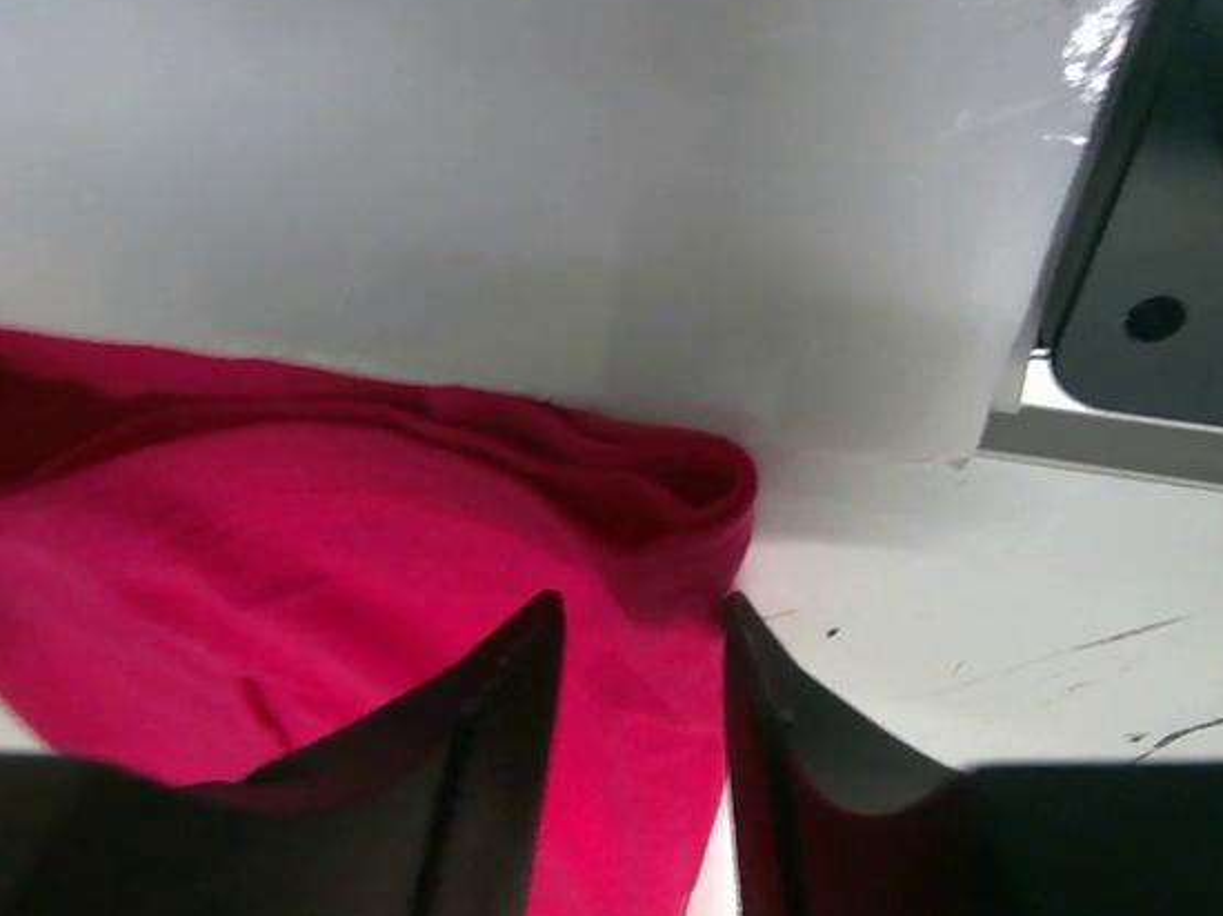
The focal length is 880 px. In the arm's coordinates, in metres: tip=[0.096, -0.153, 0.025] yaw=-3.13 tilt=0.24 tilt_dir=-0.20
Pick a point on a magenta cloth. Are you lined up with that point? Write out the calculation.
Magenta cloth: pixel (221, 554)
Going straight down, the gripper lands at: (643, 590)
Error right in the picture ≈ -0.083 m
Error up in the picture ≈ -0.009 m, ignoring height (the point only appears above the landing spot because of the viewpoint)
Picture right, in the arm's axes = (cos(yaw), sin(yaw)) = (cos(-3.13), sin(-3.13)) = (-1.000, -0.012)
Picture up, in the arm's axes = (-sin(yaw), cos(yaw)) = (0.012, -1.000)
Move = error right × picture right + error up × picture up = -0.083 × (-1.000, -0.012) + (-0.009) × (0.012, -1.000) = (0.083, 0.010) m
New position = tip + move = (0.096, -0.153) + (0.083, 0.010) = (0.179, -0.143) m
Distance to move = √(0.083² + 0.010²) = 0.084 m
Lined up (within 0.02 m)? 0.084 ≥ 0.02, so no
